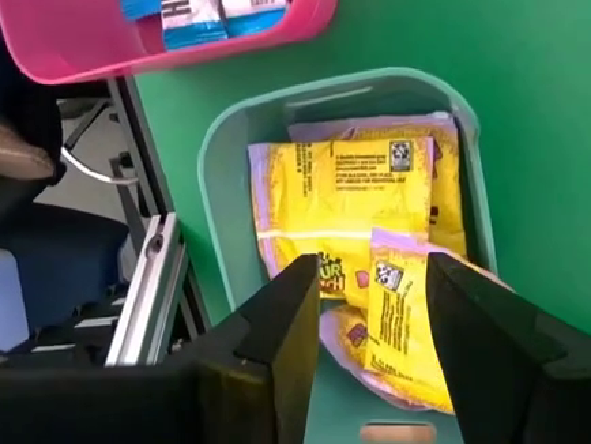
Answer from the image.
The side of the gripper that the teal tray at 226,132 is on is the left.
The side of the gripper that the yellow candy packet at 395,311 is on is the right.
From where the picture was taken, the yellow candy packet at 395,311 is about 176 mm away.
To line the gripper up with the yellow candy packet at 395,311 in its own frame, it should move 13 mm to the right and 49 mm down.
